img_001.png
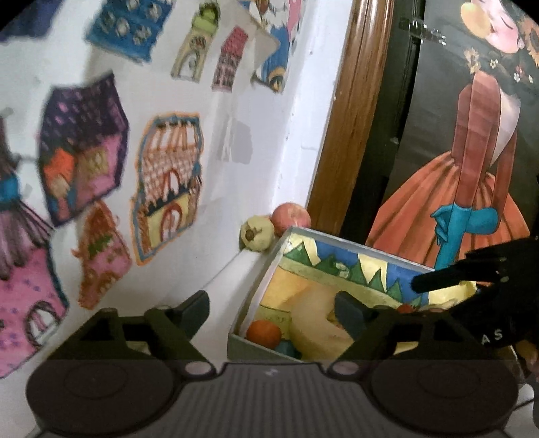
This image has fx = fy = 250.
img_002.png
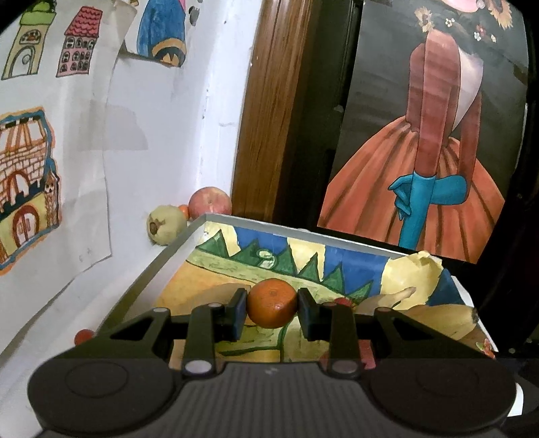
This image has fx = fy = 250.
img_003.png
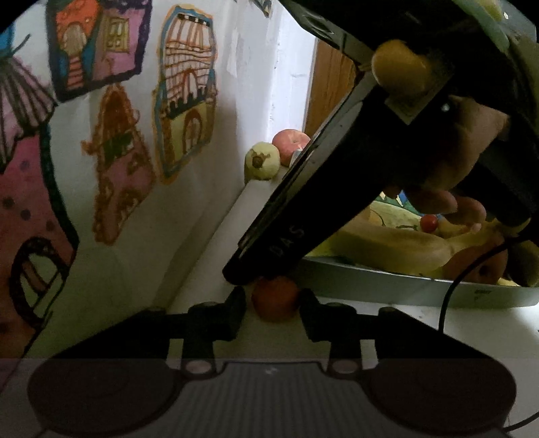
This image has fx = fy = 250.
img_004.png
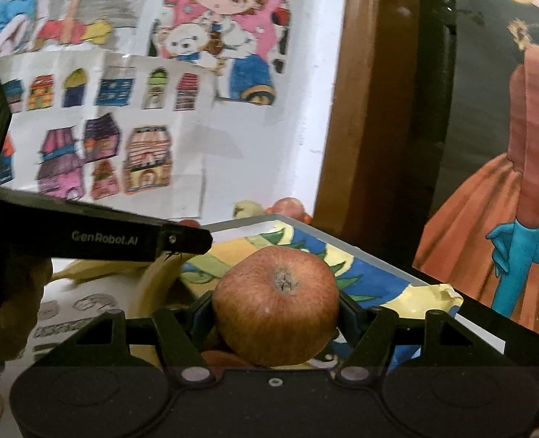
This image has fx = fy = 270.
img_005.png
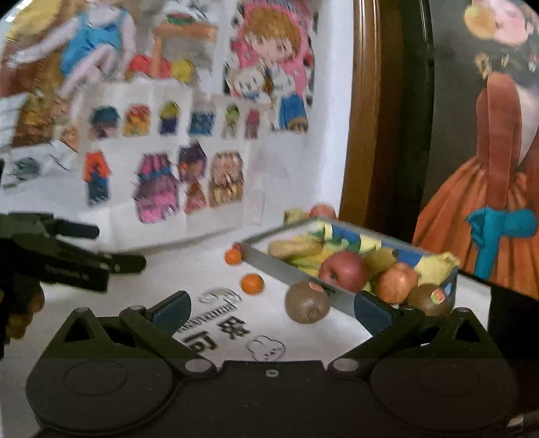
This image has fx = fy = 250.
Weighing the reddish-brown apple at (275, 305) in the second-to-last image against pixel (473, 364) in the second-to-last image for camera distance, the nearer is pixel (473, 364) in the second-to-last image.
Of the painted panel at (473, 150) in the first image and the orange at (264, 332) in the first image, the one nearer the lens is the orange.
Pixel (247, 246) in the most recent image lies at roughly 43.2 cm from the camera.
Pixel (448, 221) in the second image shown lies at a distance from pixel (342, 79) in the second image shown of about 49.1 cm.
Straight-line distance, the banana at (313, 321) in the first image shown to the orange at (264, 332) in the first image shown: 4.4 cm.
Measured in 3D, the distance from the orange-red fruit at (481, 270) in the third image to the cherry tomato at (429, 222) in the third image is 12.2 cm.
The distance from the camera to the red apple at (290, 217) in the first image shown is 41.8 cm.
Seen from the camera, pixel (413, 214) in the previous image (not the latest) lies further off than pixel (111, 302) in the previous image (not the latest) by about 34.8 cm.
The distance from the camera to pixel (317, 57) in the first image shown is 39.5 cm.
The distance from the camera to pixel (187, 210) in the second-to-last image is 46.0 cm.
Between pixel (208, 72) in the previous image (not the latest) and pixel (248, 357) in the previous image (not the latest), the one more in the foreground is pixel (248, 357) in the previous image (not the latest).
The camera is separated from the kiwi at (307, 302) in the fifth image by 29.3 cm.
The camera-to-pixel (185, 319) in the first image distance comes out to 10.7 cm.
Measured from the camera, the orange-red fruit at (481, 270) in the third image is 15.9 cm away.
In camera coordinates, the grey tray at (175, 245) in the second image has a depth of 27.1 cm.
